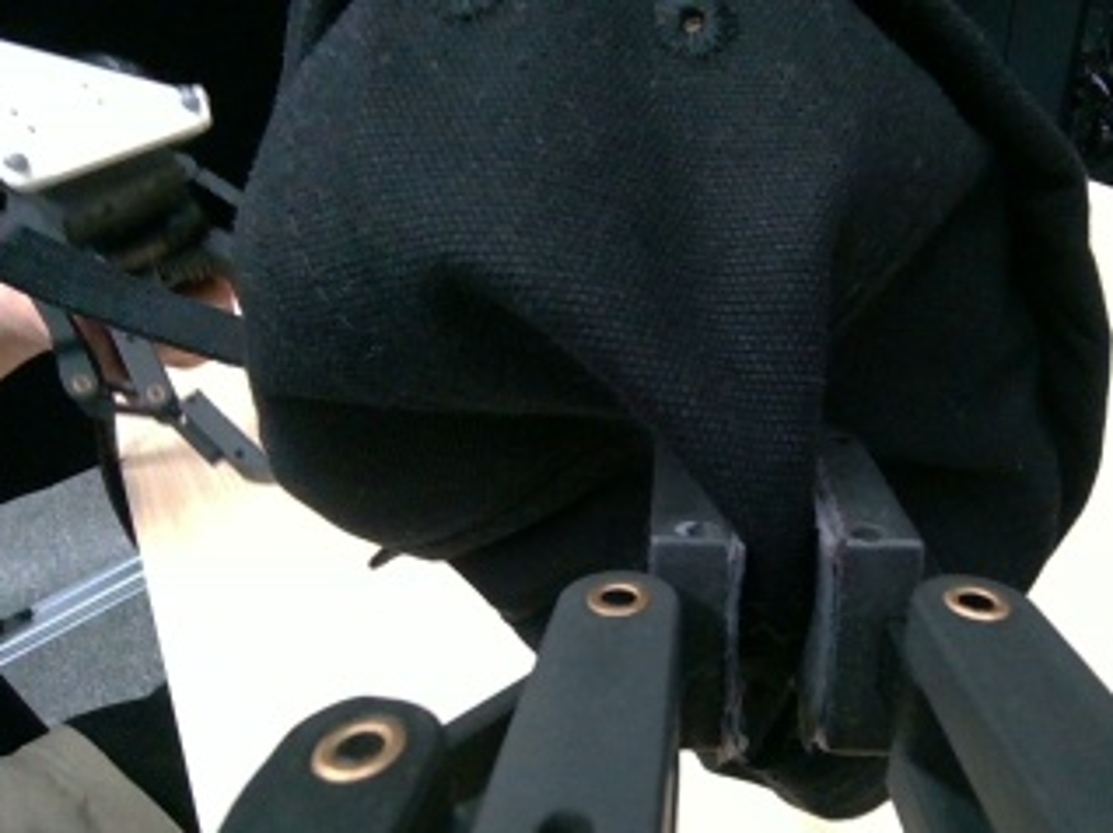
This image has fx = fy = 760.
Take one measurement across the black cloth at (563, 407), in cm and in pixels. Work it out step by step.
Actual size ≈ 13.2 cm
Opposite edges: (260, 407), (1104, 407)
Size in the image = 1104 − 260 = 844 px
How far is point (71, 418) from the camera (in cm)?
116.8
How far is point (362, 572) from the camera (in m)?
0.37
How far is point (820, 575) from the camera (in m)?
0.08
